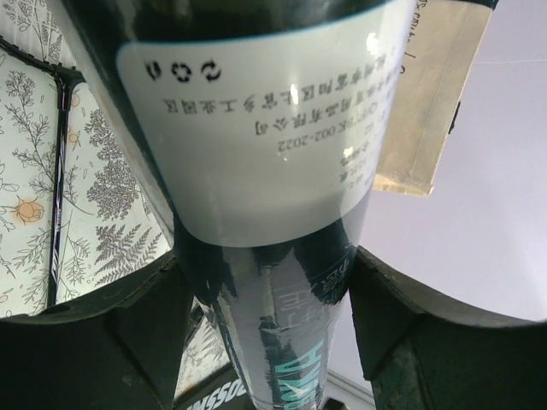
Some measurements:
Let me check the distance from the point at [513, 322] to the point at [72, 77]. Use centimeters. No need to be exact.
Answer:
About 30 cm
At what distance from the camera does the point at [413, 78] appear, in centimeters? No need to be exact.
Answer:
About 36 cm
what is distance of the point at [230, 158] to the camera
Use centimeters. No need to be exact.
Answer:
About 7 cm
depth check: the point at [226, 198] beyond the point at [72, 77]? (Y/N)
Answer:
N
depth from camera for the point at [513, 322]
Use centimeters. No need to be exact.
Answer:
About 3 cm
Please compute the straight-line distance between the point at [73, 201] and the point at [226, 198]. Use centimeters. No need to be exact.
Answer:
About 27 cm
